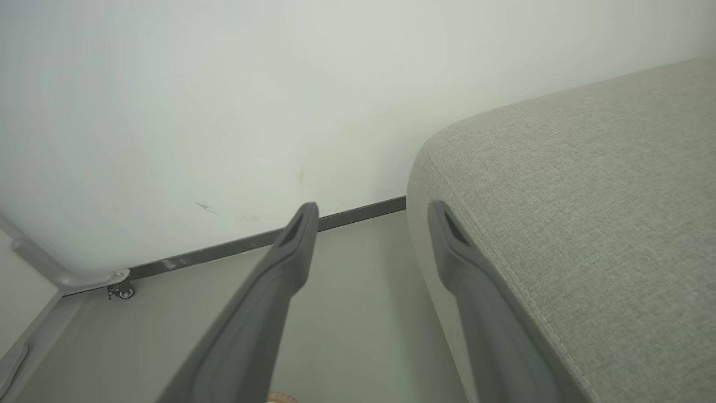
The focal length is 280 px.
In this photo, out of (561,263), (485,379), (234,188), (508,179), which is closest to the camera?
(485,379)

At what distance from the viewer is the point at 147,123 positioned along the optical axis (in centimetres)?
55.7

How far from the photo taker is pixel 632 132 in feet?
0.789

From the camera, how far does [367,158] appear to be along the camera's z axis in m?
0.670

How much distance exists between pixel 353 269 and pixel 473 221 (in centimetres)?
45.4

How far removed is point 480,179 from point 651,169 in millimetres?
125

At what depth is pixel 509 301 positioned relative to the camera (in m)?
0.066

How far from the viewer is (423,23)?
0.511 m

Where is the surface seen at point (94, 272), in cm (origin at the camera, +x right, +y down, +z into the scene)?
(-74.7, 20.9, 74.8)

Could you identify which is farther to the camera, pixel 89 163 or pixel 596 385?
pixel 89 163

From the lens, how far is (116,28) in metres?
0.455

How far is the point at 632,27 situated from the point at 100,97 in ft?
3.589

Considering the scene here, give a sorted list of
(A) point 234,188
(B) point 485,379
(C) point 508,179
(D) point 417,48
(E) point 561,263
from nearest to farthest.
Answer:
(B) point 485,379 < (E) point 561,263 < (C) point 508,179 < (D) point 417,48 < (A) point 234,188

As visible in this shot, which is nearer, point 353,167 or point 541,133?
point 541,133

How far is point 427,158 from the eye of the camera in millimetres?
360

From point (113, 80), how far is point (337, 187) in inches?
19.52

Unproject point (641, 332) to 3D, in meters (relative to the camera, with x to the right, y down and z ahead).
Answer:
(0.152, 0.072, 0.142)

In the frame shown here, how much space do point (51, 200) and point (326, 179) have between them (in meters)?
0.662

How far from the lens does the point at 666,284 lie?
15.0 centimetres

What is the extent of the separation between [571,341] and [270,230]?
708mm

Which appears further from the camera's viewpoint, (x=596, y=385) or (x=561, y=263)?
(x=561, y=263)

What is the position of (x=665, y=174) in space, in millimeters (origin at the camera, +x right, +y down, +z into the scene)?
(230, -18, 198)

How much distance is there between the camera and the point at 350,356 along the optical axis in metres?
0.508
